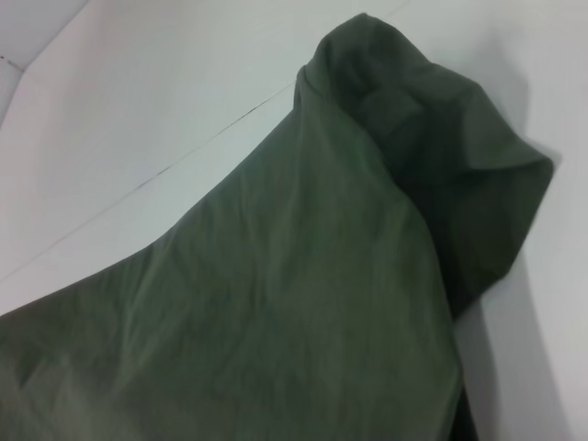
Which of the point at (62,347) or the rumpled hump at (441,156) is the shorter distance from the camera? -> the rumpled hump at (441,156)
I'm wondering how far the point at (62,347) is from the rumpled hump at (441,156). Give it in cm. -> 36.1 cm
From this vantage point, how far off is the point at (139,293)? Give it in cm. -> 43.1 cm
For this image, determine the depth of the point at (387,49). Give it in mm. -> 271 mm
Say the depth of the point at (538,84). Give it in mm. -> 266 mm
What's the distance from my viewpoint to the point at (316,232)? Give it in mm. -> 313 mm
